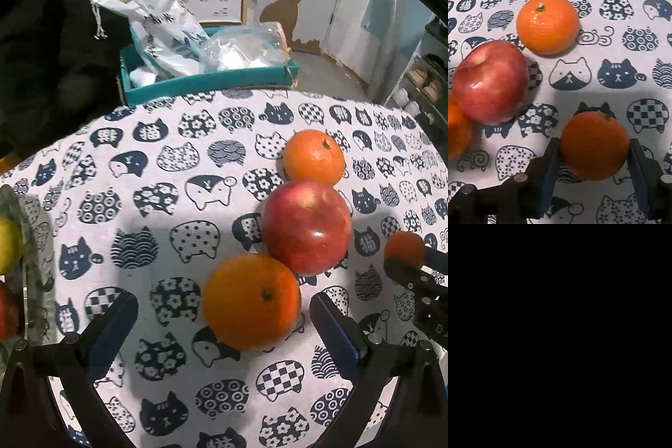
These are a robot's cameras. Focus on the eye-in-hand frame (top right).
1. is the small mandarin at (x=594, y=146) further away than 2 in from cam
Yes
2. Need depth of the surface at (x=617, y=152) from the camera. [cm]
10.1 cm
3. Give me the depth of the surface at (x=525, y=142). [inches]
6.8 in
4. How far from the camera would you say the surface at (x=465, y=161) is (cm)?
17.7 cm
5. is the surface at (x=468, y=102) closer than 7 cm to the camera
No
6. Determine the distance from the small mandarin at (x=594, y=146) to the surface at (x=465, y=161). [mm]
148 mm
